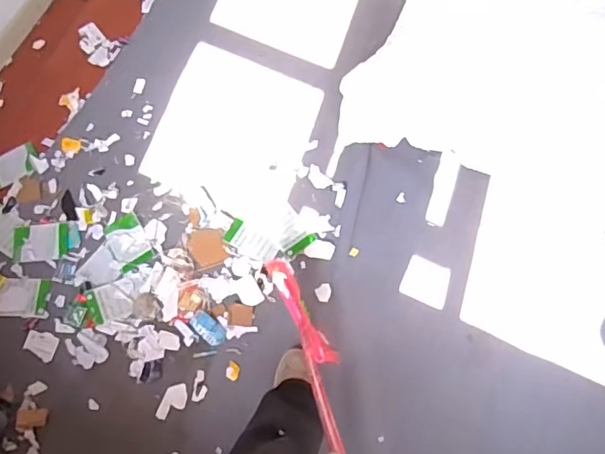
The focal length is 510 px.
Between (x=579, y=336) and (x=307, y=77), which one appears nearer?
(x=579, y=336)

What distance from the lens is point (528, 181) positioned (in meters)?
1.671

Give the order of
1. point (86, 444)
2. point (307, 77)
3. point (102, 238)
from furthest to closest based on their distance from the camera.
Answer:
point (307, 77) → point (102, 238) → point (86, 444)

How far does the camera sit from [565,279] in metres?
1.622

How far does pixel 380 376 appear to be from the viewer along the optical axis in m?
1.518

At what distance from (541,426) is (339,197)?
3.011ft

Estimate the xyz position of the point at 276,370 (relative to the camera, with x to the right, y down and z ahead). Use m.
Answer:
(-0.076, 0.424, 1.504)

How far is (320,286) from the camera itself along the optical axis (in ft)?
5.234

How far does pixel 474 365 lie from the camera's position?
1.544 meters

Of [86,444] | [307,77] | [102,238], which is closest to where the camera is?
[86,444]

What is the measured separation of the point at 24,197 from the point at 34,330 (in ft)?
1.475

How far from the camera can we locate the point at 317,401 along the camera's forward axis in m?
0.944

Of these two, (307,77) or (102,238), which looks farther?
(307,77)

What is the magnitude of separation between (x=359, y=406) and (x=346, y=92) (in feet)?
3.079

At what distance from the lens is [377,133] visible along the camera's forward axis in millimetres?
1668

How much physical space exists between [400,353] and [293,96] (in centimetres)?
96.7

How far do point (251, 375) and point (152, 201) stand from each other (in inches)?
25.76

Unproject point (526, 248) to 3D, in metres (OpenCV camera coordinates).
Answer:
(0.729, 0.069, 1.654)

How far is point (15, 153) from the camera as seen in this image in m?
1.743

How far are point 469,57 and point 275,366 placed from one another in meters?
1.128

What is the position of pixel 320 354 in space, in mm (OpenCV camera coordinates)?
(53, 366, 1460)

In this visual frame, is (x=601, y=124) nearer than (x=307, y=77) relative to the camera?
Yes

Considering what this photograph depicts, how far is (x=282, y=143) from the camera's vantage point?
5.814 feet
